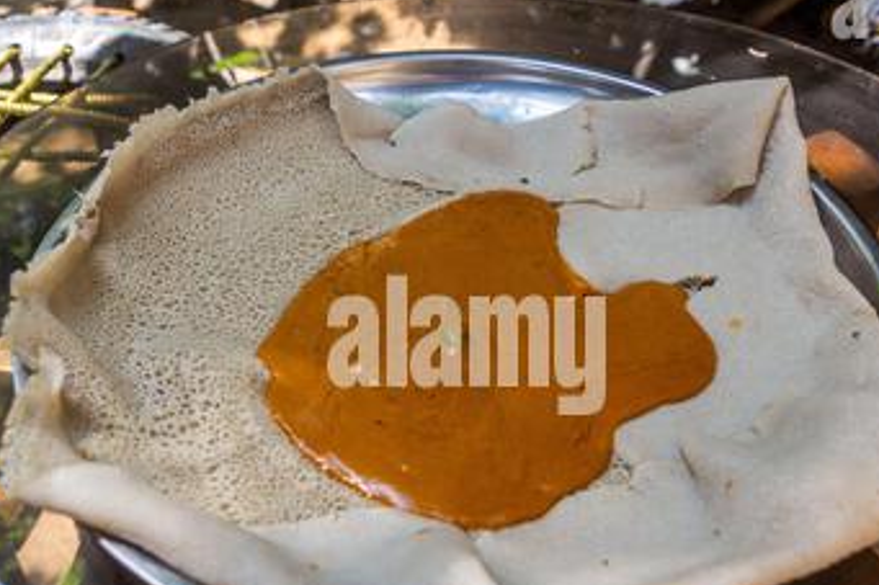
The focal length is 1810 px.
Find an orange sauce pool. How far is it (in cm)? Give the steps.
Pixel: (465, 418)
Opposite edges: (269, 393), (712, 346)
Size in the image = √((712 − 269)² + (393 − 346)²) = 445 px
Actual size ≈ 16.0 cm
Depth = focal length × actual size / size in the image = 1810 × 16.0 / 445 = 65.1 cm
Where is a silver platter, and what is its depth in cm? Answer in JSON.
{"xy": [488, 99], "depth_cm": 78.1}
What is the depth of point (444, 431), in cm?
63.8
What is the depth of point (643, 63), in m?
0.806
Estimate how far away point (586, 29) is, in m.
0.812
